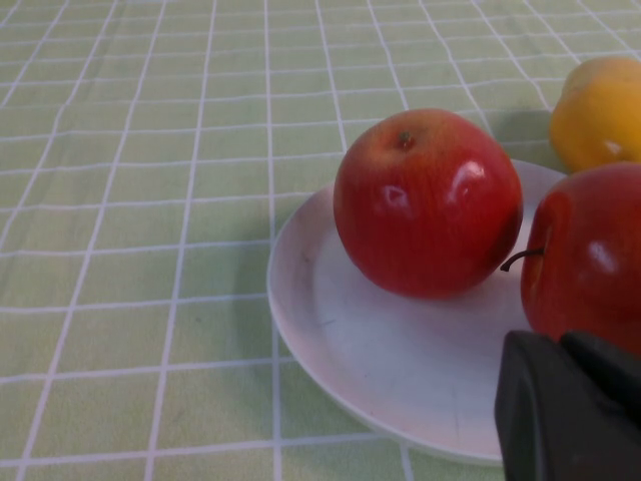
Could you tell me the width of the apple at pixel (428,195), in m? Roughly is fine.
0.08m

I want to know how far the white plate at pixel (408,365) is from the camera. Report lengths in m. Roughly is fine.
0.25m

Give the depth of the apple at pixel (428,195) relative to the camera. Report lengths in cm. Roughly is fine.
23cm

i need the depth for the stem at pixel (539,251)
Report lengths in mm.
227mm

